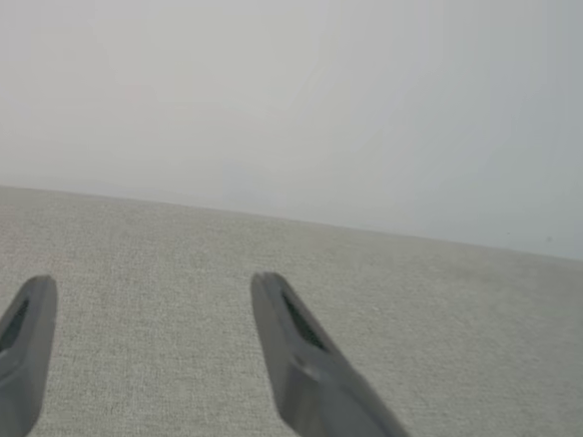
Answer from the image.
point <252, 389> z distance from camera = 11.6 in.
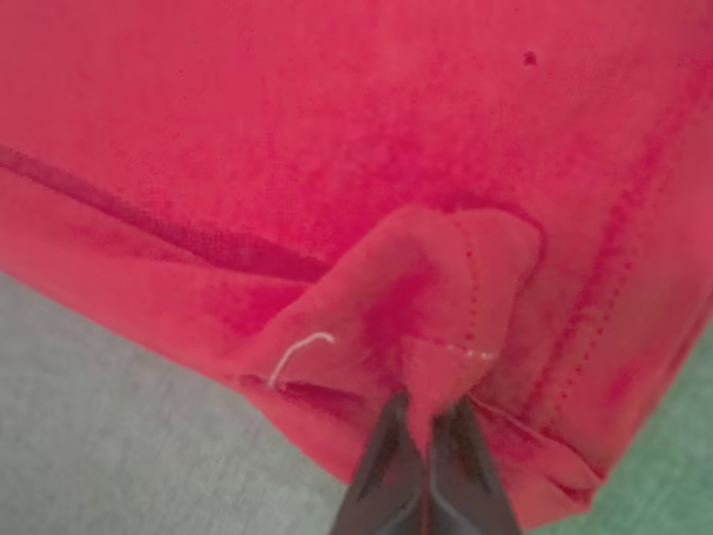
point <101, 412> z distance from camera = 5.7 in.
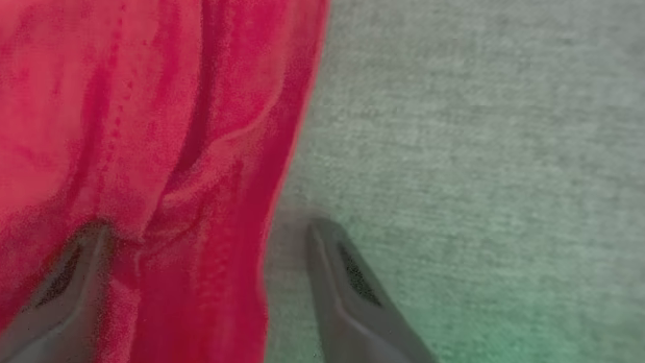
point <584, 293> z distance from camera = 4.2 in.
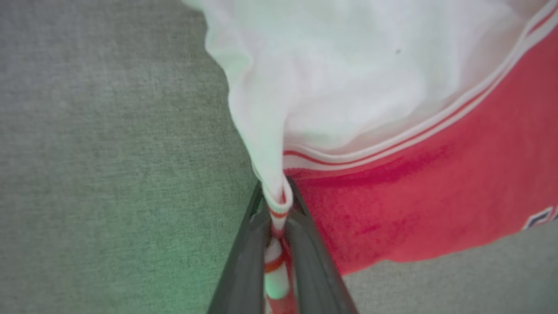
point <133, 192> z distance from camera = 4.0 in.
